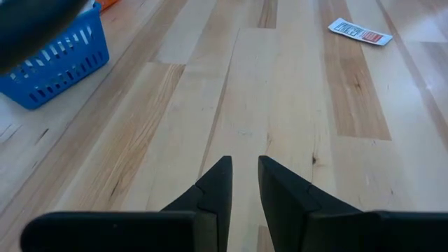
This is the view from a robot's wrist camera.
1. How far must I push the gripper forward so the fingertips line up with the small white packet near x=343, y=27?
20 centimetres
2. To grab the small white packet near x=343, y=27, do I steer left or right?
right
